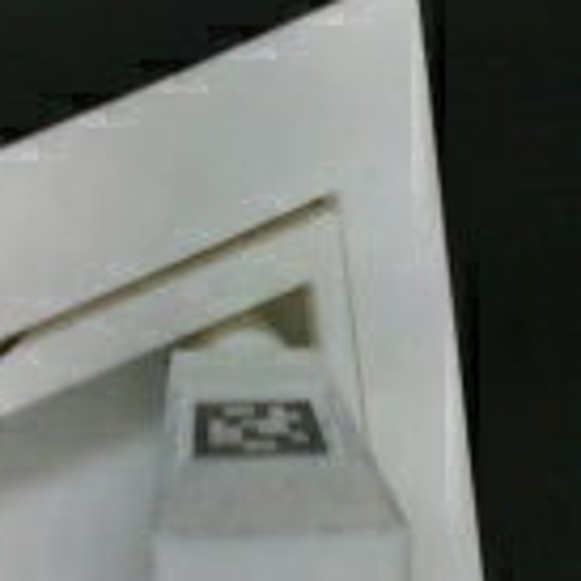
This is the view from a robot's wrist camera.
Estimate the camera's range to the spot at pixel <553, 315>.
Roughly 17.3 cm from the viewpoint.

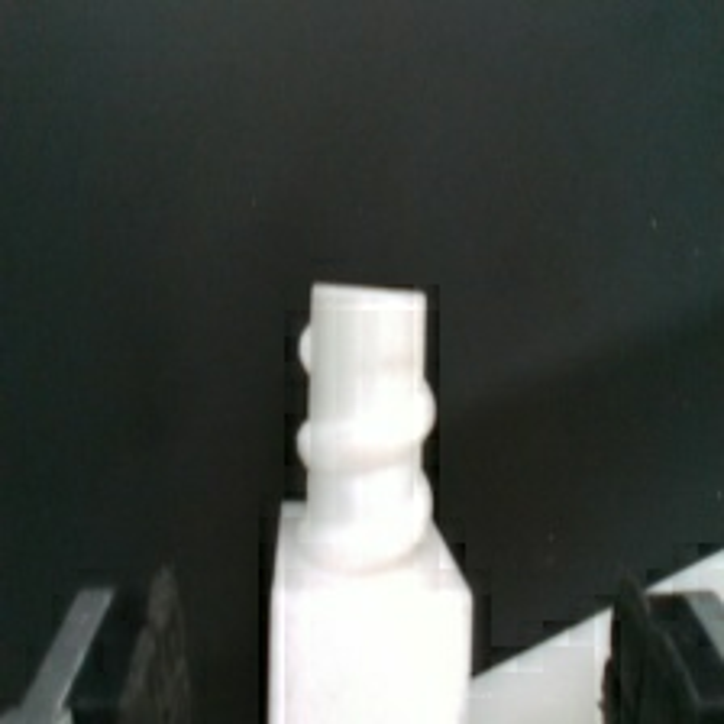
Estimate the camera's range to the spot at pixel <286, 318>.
Roughly 10.3 cm from the viewpoint.

